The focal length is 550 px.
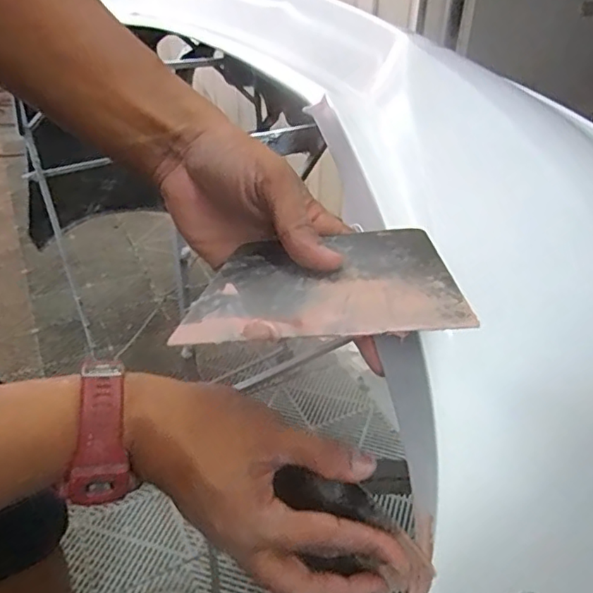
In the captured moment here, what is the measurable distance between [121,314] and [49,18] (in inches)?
64.60

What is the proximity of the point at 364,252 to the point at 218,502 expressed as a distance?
0.157 m

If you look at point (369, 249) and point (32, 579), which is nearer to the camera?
point (369, 249)

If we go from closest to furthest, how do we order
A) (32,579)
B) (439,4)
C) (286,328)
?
1. (286,328)
2. (32,579)
3. (439,4)

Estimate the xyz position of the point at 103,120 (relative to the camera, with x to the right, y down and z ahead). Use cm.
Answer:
(-12.2, -11.1, 35.7)

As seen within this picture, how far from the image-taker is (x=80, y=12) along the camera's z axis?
0.354 meters

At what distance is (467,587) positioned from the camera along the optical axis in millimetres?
641

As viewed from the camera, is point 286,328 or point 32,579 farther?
point 32,579

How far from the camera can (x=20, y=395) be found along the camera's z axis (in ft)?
0.954

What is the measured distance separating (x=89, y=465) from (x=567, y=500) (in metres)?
0.513

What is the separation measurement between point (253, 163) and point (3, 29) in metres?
0.177

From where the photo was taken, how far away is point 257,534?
29.9 cm

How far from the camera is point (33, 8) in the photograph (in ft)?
1.137

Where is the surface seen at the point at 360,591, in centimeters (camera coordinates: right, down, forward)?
(3.8, 17.1, 32.1)

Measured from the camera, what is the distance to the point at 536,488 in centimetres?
60.8

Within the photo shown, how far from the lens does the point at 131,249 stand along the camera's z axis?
2186 mm

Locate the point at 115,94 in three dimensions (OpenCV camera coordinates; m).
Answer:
(-0.112, -0.125, 0.350)

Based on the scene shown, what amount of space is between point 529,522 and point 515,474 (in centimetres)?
5.2

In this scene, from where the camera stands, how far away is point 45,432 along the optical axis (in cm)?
28.6

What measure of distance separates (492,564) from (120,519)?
2.952ft

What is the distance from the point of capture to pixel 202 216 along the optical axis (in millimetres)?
350

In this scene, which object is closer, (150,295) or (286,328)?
(286,328)

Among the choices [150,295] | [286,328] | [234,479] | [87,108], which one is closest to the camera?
[286,328]
